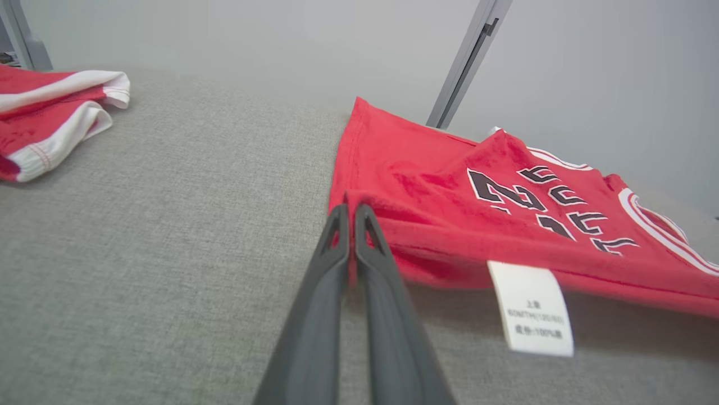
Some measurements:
Please determine how far apart the point at (x=135, y=250) and the point at (x=496, y=335) are. Measure in cm. Roughly is fine.
=> about 21 centimetres
Which is at a greater distance from the camera, the point at (x=496, y=335) or the point at (x=70, y=312)?
=> the point at (x=496, y=335)
Estimate depth: the point at (x=82, y=226). Measure in cm. Roughly is fine.
=> about 15 centimetres
The point at (x=111, y=355) further away than the point at (x=135, y=250)? Return a boolean.
=> false
I need to know which is nearer the camera, the point at (x=137, y=316) or the point at (x=660, y=79).
=> the point at (x=137, y=316)
Determine the distance from the point at (x=70, y=312) to the point at (x=137, y=316). Measure in cm. Roughly is fine.
=> about 3 centimetres
